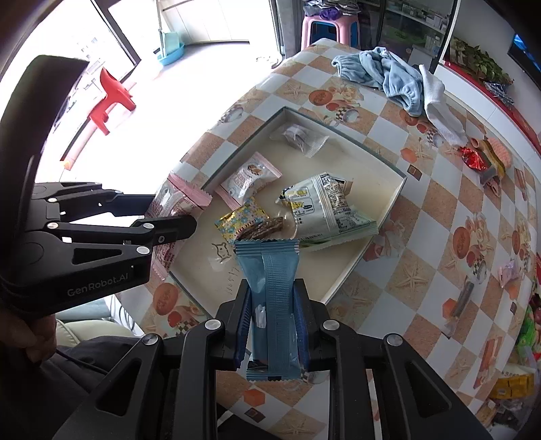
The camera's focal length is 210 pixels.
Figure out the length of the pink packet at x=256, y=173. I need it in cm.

8.1 centimeters

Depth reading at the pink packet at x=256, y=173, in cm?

26.2 centimeters

